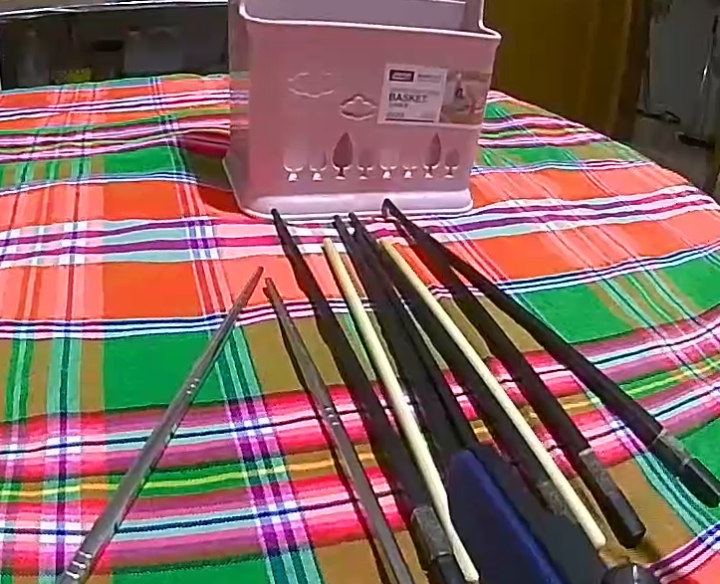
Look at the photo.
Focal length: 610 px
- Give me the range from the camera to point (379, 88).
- 12.4 inches
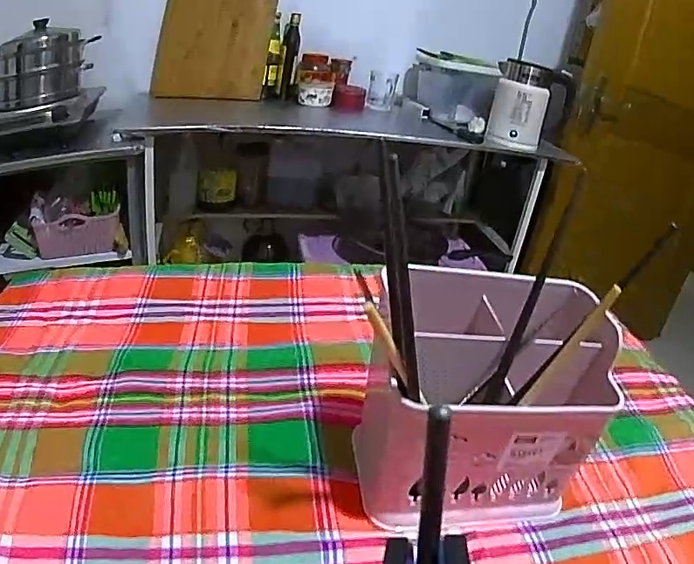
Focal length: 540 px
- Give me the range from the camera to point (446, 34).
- 62.5 inches
